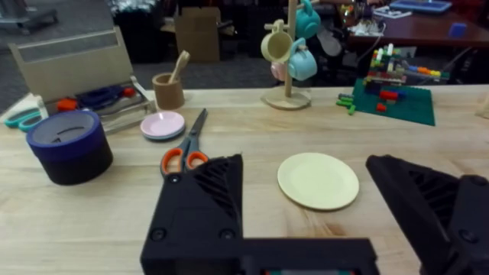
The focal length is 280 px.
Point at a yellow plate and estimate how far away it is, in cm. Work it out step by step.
Position in the image: (318, 180)
Edge pixels: (278, 181), (357, 181)
Span in pixels = 357 − 278 = 79 px
Physical span ≈ 11.5 cm
Depth = focal length × physical span ÷ span in pixels = 280 × 11.5 ÷ 79 = 40.8 cm
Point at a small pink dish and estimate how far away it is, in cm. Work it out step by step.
Position in the image: (163, 123)
Edge pixels: (140, 124), (184, 124)
Span in pixels = 184 − 140 = 44 px
Physical span ≈ 8.1 cm
Depth = focal length × physical span ÷ span in pixels = 280 × 8.1 ÷ 44 = 51.5 cm
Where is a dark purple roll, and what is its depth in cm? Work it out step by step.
Position in the image: (73, 128)
Edge pixels: (57, 114), (83, 181)
Span in pixels = √((83 − 57)² + (181 − 114)²) = 72 px
Physical span ≈ 11.5 cm
Depth = focal length × physical span ÷ span in pixels = 280 × 11.5 ÷ 72 = 44.7 cm
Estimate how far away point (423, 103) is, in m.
0.590
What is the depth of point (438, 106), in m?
0.584
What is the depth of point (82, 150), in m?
0.393
